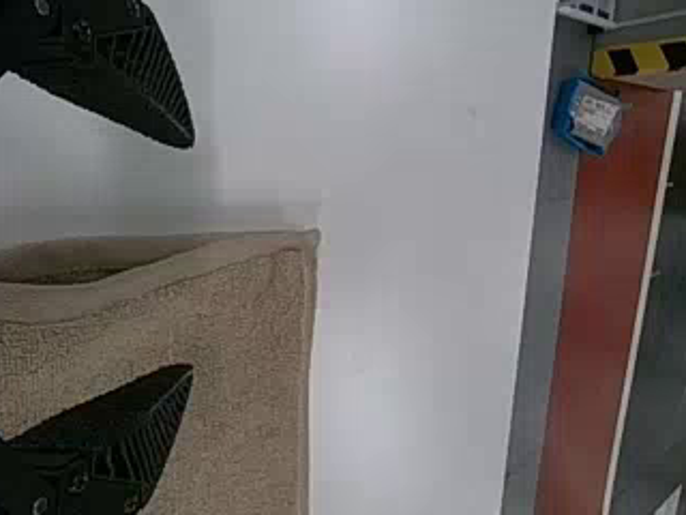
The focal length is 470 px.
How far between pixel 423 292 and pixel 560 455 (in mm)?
2617

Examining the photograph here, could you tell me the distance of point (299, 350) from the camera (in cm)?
27.5

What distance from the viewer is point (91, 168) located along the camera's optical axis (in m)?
0.201

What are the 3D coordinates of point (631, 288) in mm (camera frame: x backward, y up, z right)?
(-2490, -175, 1617)

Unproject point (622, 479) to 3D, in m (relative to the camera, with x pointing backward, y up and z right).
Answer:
(-2.996, -1.502, 1.889)

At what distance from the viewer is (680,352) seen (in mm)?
3151

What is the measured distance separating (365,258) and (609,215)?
90.23 inches

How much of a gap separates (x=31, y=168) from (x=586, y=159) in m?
2.153

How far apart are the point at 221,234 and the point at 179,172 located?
0.036 meters

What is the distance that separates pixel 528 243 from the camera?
0.390 m

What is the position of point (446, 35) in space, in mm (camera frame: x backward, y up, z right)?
(-293, 143, 67)

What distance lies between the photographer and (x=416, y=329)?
335 mm

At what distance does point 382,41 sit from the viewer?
0.267m

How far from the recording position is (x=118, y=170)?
207 millimetres

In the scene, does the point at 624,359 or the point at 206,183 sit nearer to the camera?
the point at 206,183

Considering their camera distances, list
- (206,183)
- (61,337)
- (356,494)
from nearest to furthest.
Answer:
(61,337)
(206,183)
(356,494)

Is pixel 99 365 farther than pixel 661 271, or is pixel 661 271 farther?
pixel 661 271

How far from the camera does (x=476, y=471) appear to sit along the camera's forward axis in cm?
42.0

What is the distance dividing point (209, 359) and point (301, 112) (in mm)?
139

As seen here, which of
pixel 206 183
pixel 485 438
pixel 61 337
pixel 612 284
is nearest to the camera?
pixel 61 337

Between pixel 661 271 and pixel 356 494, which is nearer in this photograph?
pixel 356 494

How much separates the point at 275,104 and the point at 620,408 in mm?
3199

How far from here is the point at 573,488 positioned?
261.3 cm
